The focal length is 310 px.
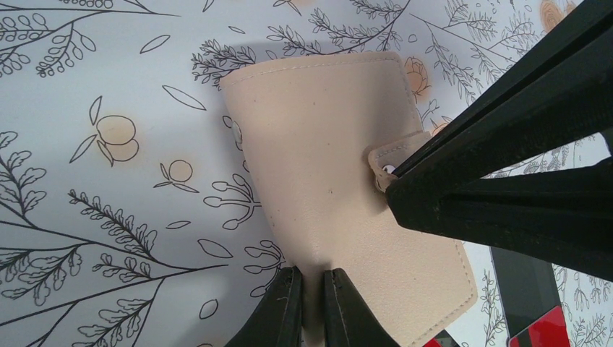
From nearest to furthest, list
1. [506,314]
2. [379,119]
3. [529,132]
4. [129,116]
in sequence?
1. [529,132]
2. [129,116]
3. [379,119]
4. [506,314]

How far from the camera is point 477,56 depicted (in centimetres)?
18.0

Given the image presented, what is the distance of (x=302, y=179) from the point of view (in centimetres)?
9.1

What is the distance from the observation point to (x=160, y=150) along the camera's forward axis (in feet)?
0.302

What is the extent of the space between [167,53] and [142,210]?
4.9 centimetres

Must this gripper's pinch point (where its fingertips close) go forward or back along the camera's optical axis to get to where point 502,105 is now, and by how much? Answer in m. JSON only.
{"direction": "back", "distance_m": 0.022}

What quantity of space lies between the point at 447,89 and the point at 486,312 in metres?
0.112

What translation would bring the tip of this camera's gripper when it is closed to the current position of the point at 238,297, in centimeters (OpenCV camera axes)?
(-2.3, 0.4, 0.1)

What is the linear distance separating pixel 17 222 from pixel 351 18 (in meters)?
0.135

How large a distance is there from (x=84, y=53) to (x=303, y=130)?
0.213 ft

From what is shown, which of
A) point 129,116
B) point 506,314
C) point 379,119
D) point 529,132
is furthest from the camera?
point 506,314

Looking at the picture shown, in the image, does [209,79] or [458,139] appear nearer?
[458,139]

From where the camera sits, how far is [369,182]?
10.4 centimetres

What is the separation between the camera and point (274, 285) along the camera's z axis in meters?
0.079

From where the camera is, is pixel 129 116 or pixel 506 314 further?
pixel 506 314

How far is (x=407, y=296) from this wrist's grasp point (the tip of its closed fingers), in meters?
0.035

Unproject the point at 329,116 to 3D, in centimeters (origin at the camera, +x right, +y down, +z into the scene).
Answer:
(0.7, -1.8, 9.8)

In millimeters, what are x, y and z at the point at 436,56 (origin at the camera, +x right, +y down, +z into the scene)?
(67, -60, 161)

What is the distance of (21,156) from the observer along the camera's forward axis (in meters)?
0.077

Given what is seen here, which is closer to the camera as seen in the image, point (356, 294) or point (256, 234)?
point (356, 294)

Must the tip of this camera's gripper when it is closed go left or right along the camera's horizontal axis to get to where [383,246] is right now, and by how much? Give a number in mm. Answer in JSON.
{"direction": "right", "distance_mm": 23}

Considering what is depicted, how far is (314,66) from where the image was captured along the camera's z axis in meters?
0.096

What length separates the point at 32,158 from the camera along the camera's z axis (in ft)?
0.255

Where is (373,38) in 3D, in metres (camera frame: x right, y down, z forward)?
(0.030, -0.061, 0.141)

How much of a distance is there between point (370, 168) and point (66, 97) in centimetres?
9.0

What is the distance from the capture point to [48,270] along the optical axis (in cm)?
7.6

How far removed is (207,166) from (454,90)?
134mm
